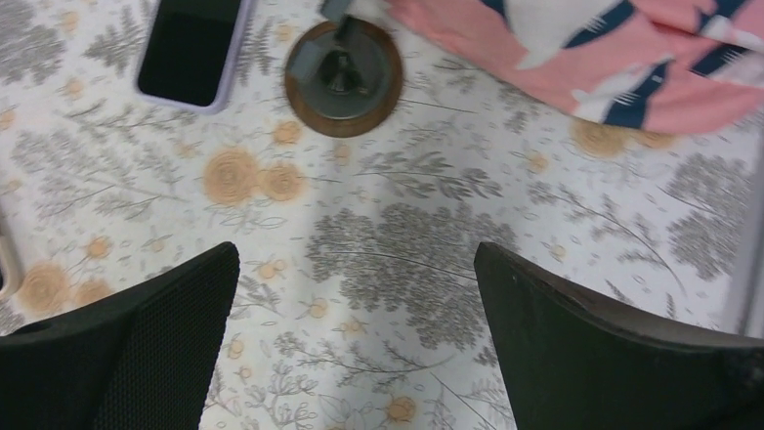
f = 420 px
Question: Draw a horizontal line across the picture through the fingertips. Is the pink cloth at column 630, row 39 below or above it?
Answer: above

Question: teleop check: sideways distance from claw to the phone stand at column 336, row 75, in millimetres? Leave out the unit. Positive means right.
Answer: -17

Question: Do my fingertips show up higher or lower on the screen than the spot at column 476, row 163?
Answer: lower

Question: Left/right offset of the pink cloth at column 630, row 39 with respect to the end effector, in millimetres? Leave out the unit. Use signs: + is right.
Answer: 168

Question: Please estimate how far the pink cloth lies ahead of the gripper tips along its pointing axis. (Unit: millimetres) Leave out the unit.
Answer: 161

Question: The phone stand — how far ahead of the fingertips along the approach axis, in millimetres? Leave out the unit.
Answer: 193

